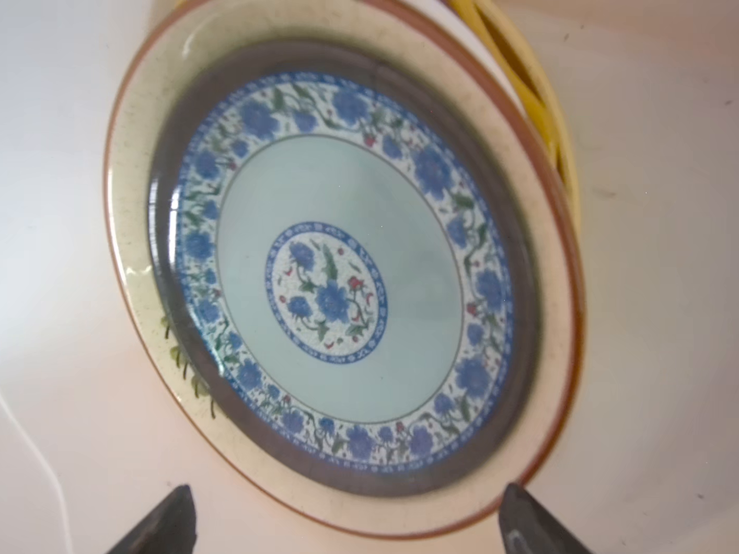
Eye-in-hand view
Say how far the tool tip is from the blue-patterned plate at (343,270). In centimeters, please. No need to be exact.
Answer:
Approximately 7cm
